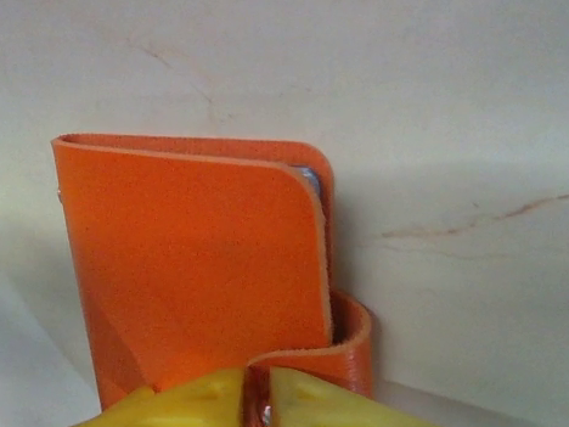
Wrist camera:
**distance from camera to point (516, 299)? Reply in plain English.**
Estimated at 8.3 centimetres.

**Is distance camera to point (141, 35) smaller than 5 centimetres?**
No.

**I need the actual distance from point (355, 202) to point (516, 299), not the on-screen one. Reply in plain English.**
Approximately 3.2 centimetres.

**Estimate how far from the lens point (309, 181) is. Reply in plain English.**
Around 8.4 centimetres.

